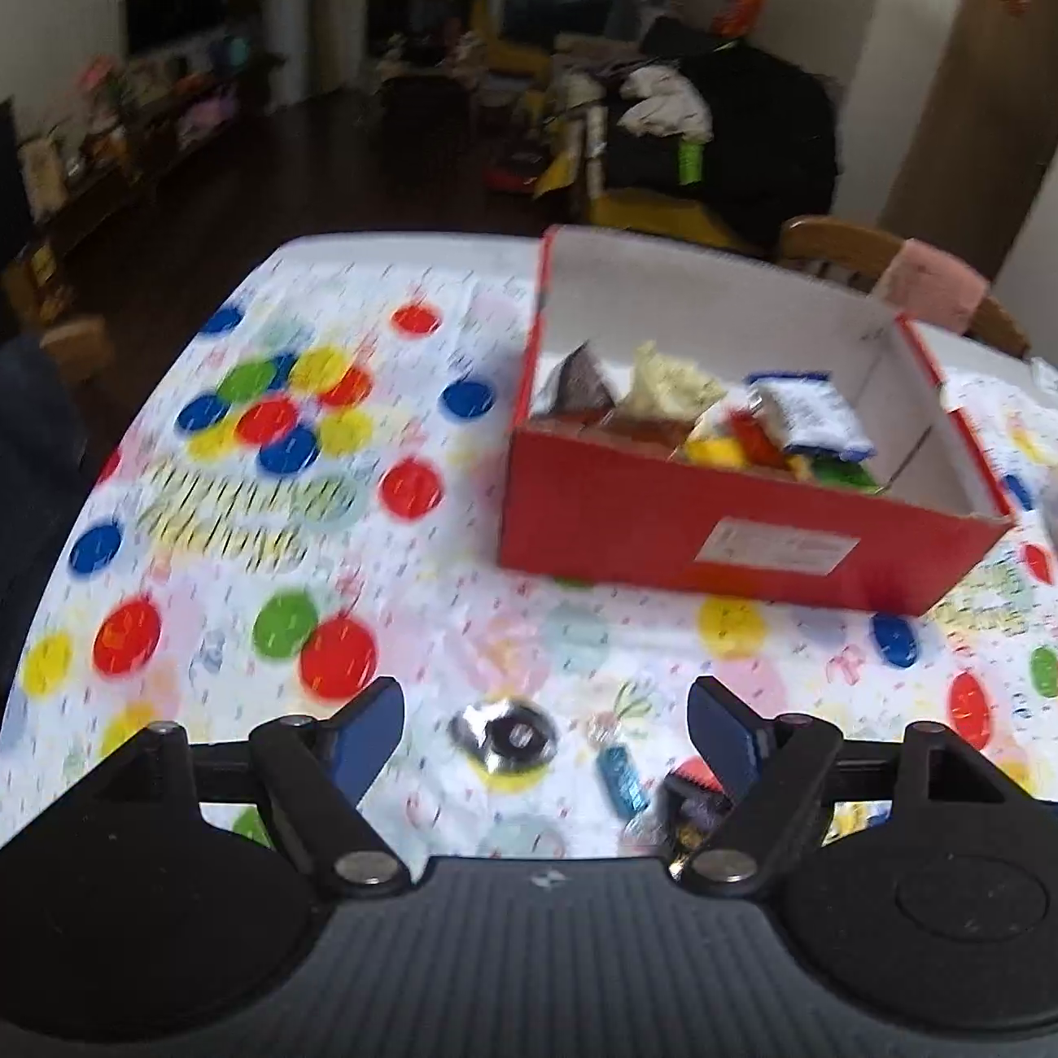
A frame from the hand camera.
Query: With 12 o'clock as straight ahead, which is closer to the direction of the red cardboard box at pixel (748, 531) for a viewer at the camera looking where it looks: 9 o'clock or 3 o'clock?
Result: 3 o'clock
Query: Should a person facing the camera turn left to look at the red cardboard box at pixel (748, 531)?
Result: yes
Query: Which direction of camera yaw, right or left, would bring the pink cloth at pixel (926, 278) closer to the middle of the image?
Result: right
